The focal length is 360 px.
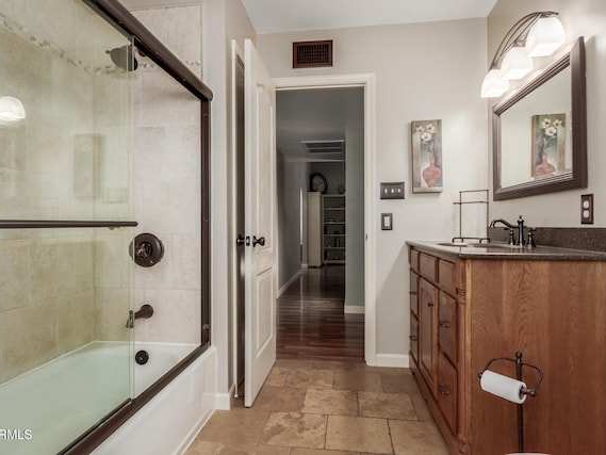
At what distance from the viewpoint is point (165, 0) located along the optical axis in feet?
7.09

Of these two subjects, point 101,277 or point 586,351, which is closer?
point 586,351

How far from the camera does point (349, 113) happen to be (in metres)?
4.17

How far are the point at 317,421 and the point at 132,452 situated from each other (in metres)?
1.01

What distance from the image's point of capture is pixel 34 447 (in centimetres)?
119

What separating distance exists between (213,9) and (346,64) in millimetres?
1112

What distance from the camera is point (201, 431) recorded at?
1.90 metres

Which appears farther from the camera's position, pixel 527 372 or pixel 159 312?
pixel 159 312

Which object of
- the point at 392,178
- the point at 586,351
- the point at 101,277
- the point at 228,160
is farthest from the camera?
the point at 392,178

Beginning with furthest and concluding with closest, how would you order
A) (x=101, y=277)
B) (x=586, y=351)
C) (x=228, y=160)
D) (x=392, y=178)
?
(x=392, y=178), (x=228, y=160), (x=101, y=277), (x=586, y=351)

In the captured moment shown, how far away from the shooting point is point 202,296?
211 cm

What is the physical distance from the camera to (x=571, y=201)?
170 cm

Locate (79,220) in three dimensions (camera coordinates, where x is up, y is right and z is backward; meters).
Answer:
(0.03, -0.93, -1.48)

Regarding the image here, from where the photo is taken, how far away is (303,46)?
2818mm

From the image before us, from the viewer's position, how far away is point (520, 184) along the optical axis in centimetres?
218

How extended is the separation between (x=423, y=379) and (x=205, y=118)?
206 centimetres

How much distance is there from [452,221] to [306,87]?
5.04 feet

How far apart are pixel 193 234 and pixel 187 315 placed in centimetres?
49

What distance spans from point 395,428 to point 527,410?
70cm

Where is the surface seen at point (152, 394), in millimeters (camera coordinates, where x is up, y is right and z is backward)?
(-708, -636, -1509)

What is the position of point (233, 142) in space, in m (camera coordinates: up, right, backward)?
(0.54, -0.44, -2.25)

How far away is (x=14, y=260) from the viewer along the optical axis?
63.3 inches

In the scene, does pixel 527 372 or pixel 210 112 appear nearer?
pixel 527 372
